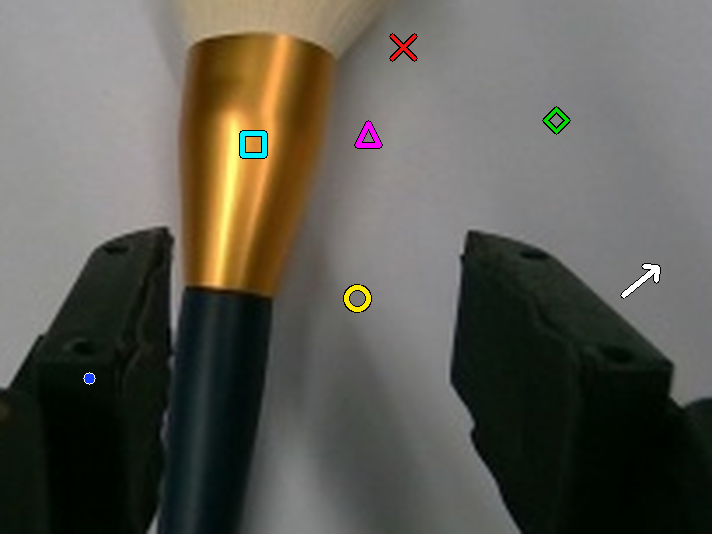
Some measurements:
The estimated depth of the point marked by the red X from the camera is 16.2 cm.
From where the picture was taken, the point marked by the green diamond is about 16.1 cm away.
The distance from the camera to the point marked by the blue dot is 5.8 cm.
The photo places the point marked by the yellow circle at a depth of 15.1 cm.
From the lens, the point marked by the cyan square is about 13.2 cm away.
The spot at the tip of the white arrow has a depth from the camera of 15.6 cm.
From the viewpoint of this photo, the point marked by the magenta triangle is 15.7 cm away.
